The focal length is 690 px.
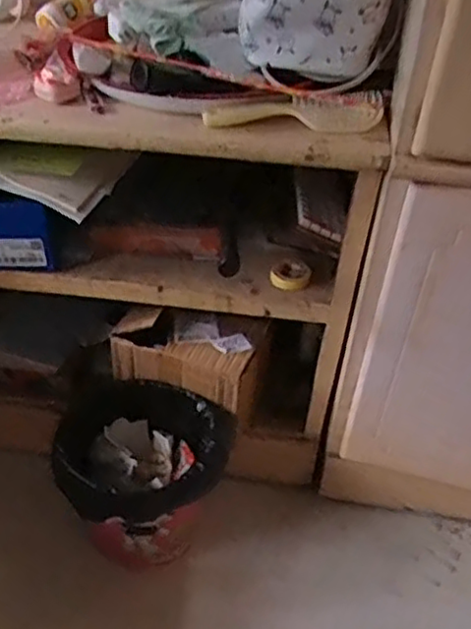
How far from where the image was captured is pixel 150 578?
1117mm

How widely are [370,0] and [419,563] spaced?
89.8 cm

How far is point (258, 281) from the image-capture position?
105.7 centimetres

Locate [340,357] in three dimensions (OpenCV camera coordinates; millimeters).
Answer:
(167, 70, 1101)

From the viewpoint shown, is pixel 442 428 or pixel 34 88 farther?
pixel 442 428

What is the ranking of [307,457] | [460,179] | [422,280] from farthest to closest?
[307,457] → [422,280] → [460,179]

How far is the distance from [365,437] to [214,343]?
30.4cm

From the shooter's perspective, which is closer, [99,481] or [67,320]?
[99,481]

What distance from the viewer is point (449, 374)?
106.9 centimetres

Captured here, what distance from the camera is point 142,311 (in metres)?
1.11

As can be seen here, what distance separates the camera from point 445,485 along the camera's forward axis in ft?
3.85

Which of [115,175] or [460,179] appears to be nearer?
[460,179]

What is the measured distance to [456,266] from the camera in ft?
3.08

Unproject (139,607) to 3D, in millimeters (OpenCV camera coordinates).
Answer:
(-161, 491, 1099)

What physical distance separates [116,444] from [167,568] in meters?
0.23

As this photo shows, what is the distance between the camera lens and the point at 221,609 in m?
1.11

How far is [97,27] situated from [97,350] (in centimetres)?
53.7

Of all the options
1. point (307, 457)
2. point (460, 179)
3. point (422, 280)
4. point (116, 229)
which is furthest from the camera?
point (307, 457)

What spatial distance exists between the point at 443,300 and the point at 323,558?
50.2cm

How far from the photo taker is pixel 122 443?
1102 millimetres

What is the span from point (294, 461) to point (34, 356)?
1.670ft

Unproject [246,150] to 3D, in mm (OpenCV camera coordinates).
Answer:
(13, -206, 897)

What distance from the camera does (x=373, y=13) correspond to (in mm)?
851
